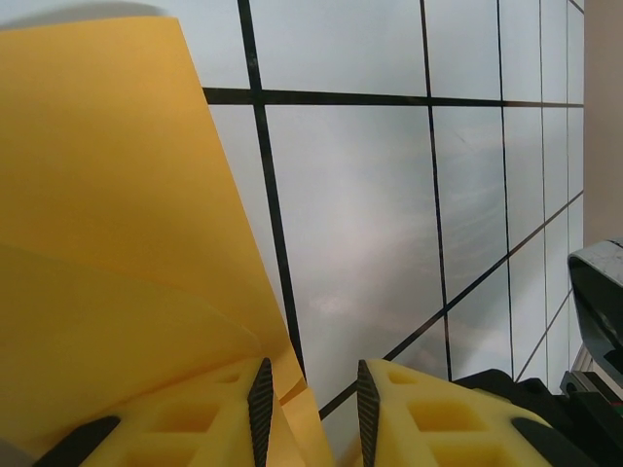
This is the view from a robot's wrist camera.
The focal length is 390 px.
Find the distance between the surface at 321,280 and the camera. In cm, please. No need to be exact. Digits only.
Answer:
12
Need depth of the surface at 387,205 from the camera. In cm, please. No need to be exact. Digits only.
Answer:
15
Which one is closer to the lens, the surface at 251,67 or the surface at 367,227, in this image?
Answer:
surface at 251,67
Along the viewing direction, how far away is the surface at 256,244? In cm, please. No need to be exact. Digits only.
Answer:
10
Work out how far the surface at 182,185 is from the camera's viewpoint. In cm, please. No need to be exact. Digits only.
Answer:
10
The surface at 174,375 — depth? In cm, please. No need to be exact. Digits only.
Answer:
10
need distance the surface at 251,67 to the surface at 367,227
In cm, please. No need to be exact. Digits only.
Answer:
7
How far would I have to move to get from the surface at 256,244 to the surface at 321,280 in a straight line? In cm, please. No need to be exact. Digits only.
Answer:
3
